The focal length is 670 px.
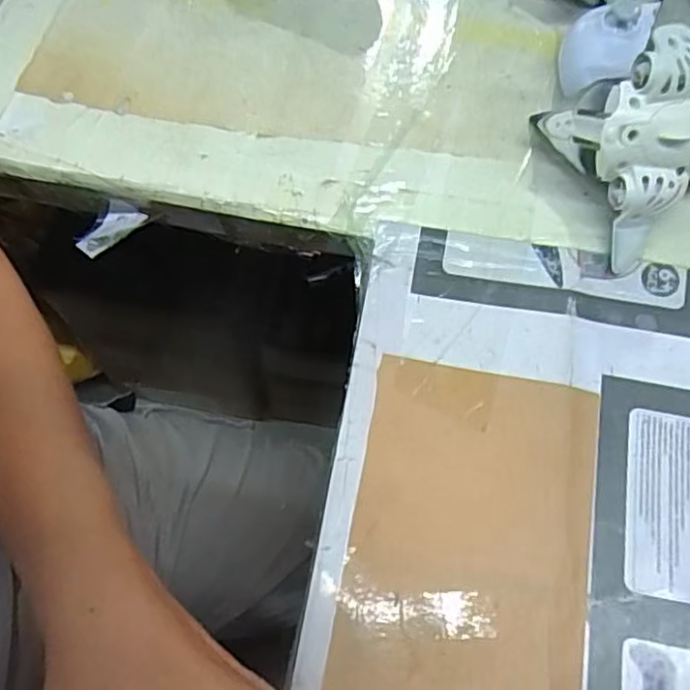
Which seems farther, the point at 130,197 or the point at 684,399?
the point at 130,197

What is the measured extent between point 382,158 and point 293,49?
0.106 m

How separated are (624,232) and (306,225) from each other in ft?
0.576

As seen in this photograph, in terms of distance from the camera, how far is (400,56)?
438mm

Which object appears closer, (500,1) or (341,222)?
(341,222)

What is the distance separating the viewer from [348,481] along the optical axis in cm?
33.3

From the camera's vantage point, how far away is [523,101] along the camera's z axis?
1.372 feet

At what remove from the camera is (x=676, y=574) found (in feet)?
1.056

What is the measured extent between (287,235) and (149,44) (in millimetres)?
166

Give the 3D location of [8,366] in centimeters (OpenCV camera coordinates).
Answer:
(-15.3, 0.9, 29.7)

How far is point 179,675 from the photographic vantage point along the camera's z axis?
0.229 m

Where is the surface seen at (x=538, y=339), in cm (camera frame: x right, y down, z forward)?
(10.1, -0.3, 36.0)

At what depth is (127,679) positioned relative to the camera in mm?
219

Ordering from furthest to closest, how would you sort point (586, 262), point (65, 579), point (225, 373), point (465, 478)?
point (225, 373)
point (586, 262)
point (465, 478)
point (65, 579)

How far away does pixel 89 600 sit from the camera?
0.764ft

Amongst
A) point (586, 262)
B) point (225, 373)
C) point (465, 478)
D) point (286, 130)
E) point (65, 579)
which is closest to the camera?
point (65, 579)

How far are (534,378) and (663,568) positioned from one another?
4.14 inches

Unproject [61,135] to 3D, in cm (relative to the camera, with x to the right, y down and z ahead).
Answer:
(-17.3, -12.8, 39.9)

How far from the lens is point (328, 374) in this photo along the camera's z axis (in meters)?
0.894

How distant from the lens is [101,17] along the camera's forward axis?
0.456 meters

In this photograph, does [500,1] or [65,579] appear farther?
[500,1]

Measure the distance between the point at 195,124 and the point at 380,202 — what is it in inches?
4.89

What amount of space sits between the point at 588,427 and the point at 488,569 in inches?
3.48
